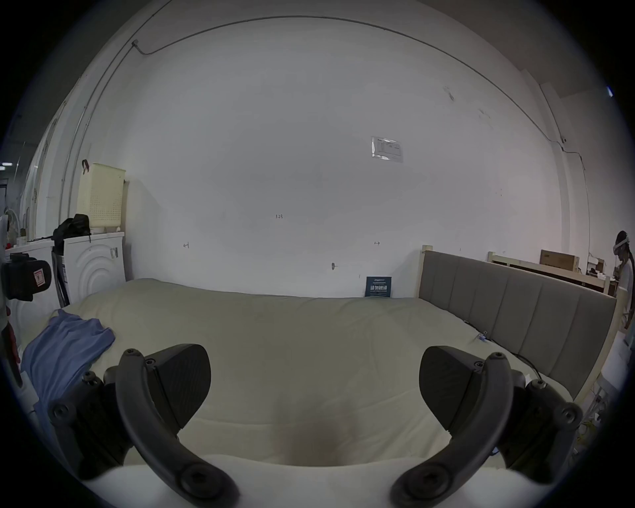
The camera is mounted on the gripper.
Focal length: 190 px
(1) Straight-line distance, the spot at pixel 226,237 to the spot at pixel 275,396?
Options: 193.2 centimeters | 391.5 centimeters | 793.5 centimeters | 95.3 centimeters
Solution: 95.3 centimeters
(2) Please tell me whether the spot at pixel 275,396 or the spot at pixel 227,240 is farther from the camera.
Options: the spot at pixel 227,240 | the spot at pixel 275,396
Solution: the spot at pixel 227,240
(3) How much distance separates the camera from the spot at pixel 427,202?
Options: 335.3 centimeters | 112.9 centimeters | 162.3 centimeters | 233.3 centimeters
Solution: 112.9 centimeters
